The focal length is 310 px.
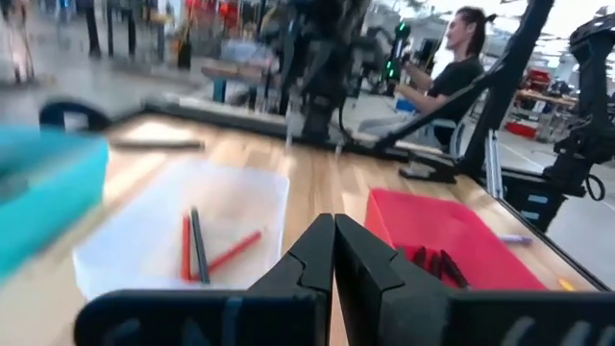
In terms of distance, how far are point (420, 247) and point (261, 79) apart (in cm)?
149.6

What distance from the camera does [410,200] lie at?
37.5 centimetres

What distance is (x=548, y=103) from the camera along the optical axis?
4.43 m

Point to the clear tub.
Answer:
(183, 239)

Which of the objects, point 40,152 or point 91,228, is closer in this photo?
point 91,228

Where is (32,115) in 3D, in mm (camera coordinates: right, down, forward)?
(-2498, -539, 2771)

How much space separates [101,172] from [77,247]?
93 mm

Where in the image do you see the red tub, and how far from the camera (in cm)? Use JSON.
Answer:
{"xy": [452, 239], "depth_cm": 38.3}

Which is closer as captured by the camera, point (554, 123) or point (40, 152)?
point (40, 152)

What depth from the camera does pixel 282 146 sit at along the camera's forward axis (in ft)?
2.13

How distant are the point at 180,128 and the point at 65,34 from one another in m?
5.35

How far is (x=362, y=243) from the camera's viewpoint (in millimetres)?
79

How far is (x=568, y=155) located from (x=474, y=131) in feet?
0.80

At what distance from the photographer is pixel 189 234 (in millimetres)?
332

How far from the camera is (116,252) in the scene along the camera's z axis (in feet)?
0.94

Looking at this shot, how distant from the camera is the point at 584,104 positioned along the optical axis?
68.9 cm

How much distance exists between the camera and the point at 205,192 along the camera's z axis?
14.86 inches

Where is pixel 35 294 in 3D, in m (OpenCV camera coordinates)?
(-0.208, 0.090, 0.233)

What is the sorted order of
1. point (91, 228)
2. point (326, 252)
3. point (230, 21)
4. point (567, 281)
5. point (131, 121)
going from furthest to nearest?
1. point (230, 21)
2. point (131, 121)
3. point (567, 281)
4. point (91, 228)
5. point (326, 252)
